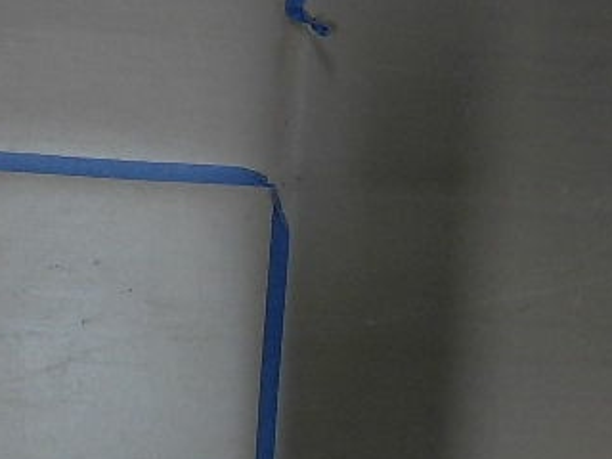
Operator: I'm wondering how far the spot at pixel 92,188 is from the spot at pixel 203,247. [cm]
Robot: ~6.7 cm
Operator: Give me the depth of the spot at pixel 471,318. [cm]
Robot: ~48.6 cm
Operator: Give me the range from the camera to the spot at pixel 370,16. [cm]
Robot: ~45.9 cm
